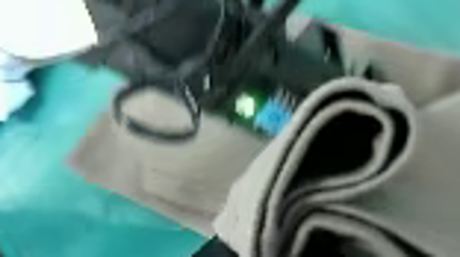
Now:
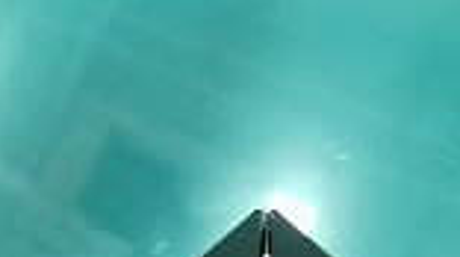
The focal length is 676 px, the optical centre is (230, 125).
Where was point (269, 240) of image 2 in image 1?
on the gripper
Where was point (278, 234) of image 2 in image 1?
on the gripper
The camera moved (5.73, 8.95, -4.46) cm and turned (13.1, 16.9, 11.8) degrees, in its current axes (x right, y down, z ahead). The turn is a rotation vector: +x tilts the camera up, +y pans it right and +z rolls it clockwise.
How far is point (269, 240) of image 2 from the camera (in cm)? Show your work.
Match in image 1: it moves with the camera, so can't triangulate
Depth by eye ~ 15.1 cm
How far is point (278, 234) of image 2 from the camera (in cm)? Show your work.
Match in image 1: it moves with the camera, so can't triangulate
Depth by eye ~ 15.2 cm
